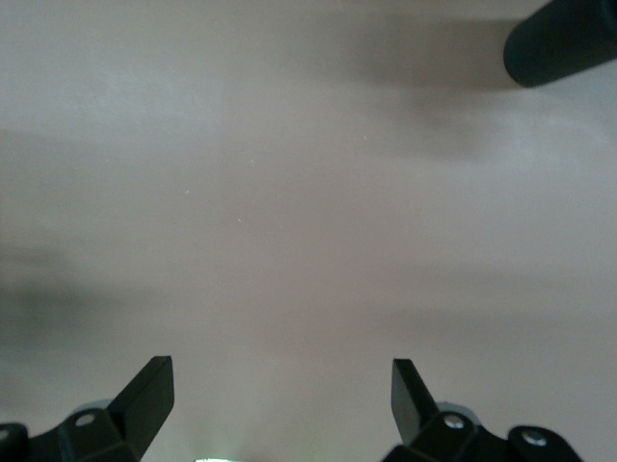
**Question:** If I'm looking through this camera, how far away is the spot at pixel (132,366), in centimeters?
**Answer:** 63.2

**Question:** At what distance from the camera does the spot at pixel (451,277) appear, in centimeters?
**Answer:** 59.5

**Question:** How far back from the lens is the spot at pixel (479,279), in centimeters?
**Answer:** 59.5

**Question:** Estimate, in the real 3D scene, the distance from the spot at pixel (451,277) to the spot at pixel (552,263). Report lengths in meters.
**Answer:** 0.162

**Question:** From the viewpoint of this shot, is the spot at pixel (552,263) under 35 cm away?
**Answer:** No.

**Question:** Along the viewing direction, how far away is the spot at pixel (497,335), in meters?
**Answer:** 0.611

